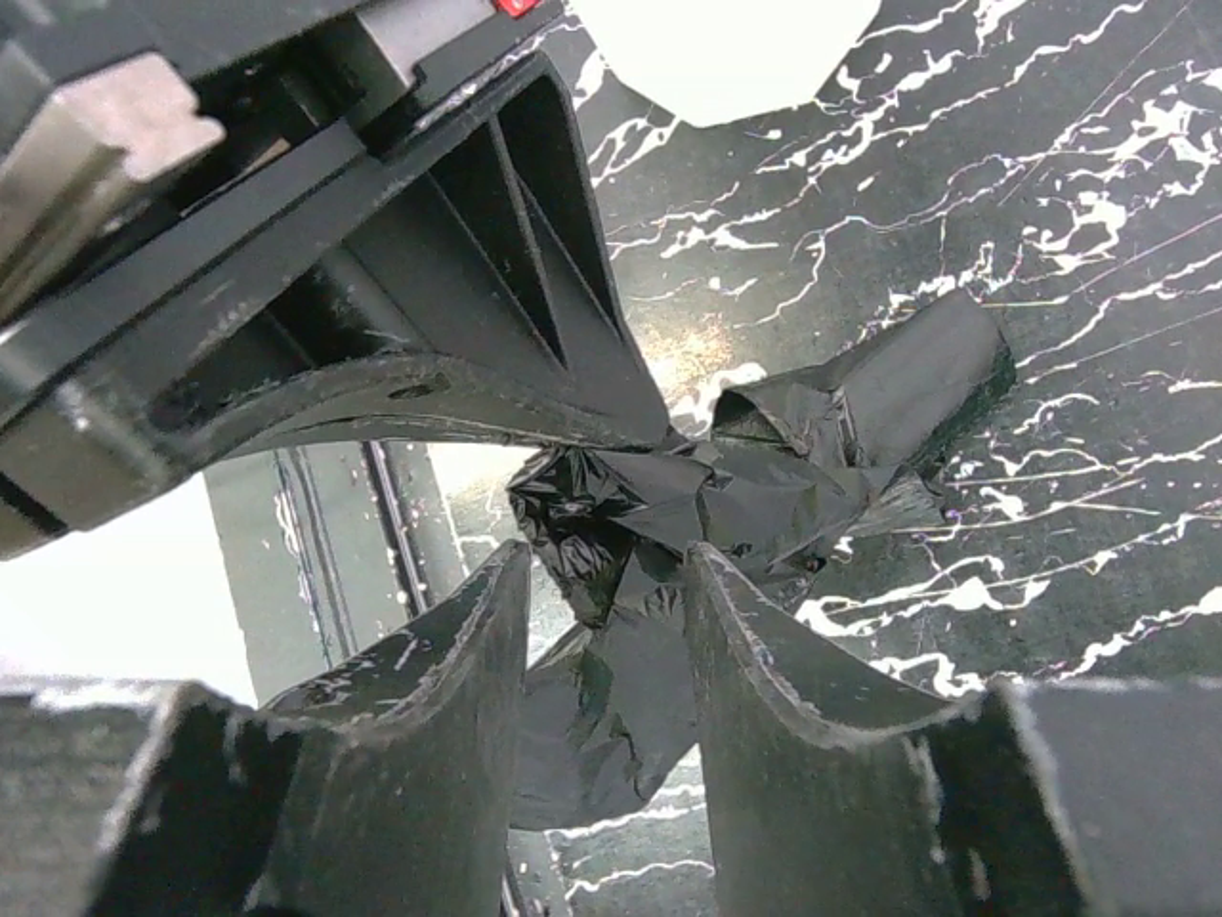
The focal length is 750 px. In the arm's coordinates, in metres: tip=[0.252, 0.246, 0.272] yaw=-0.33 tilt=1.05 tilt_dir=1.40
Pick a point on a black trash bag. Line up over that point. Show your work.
Black trash bag: at (631, 511)
Where the gripper would land: (642, 567)
Error right in the image ~ 0.001 m
Error up in the image ~ 0.013 m
Image right, in the arm's axes = (cos(yaw), sin(yaw)) = (cos(-0.33), sin(-0.33)) = (0.946, -0.324)
Image up, in the arm's axes = (-sin(yaw), cos(yaw)) = (0.324, 0.946)
Move = error right * image right + error up * image up = 0.001 * (0.946, -0.324) + 0.013 * (0.324, 0.946) = (0.005, 0.012) m
New position = tip + move = (0.252, 0.246) + (0.005, 0.012) = (0.257, 0.258) m
Length of the move = sqrt(0.005**2 + 0.012**2) = 0.013 m
Lined up before the move (within 0.02 m)? 0.013 < 0.02, so yes
